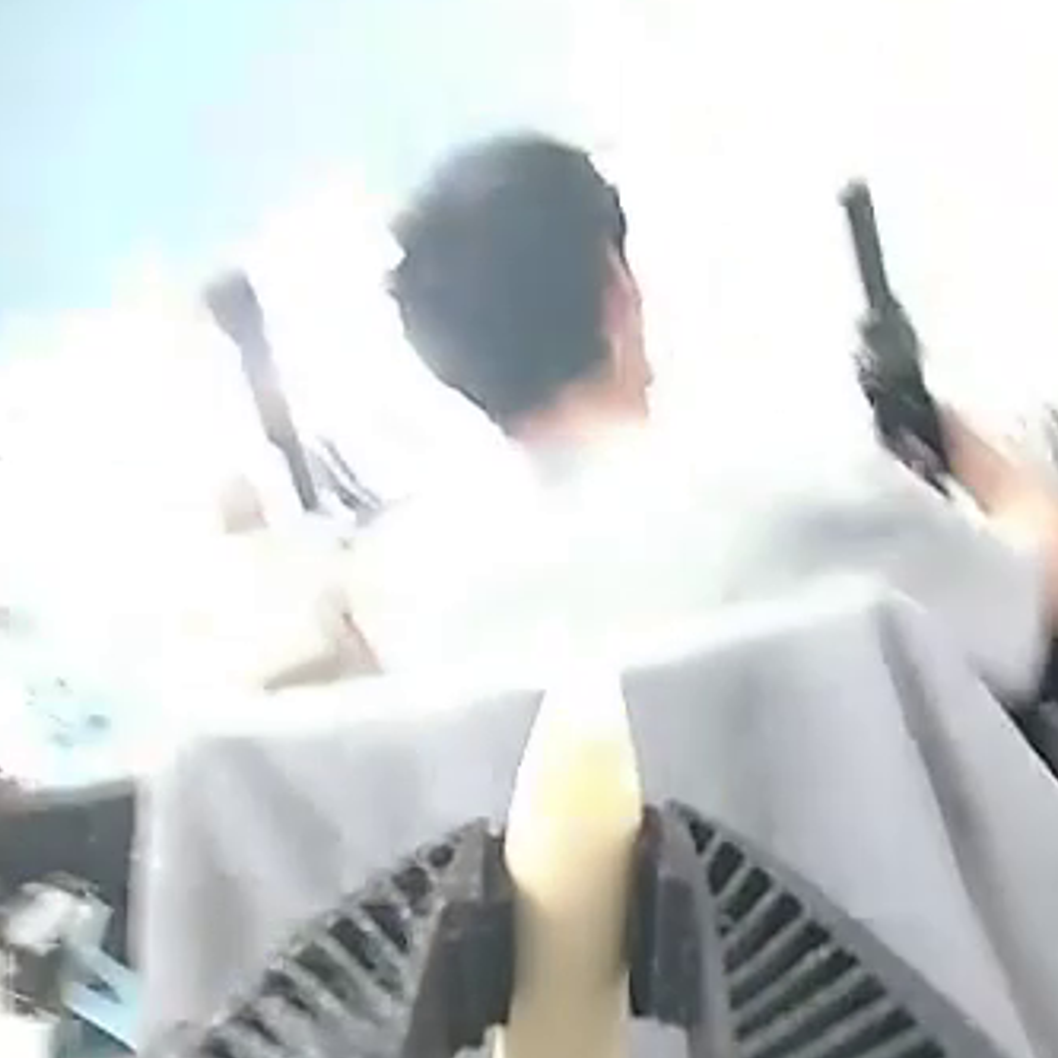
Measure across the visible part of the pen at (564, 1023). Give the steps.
Physical span ~ 1.1 cm
Edges: (511, 1020), (625, 1028)
Span in the image = sqrt((625 - 511)**2 + (1028 - 1020)**2) = 114 px
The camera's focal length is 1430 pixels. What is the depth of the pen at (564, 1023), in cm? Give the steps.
Depth = focal length * physical span / span in the image = 1430 * 1.1 / 114 = 13.8 cm
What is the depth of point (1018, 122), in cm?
180.5
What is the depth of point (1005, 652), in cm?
75.7
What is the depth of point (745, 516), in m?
0.771
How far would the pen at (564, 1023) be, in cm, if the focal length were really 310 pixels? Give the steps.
Depth = focal length * physical span / span in the image = 310 * 1.1 / 114 = 3.0 cm
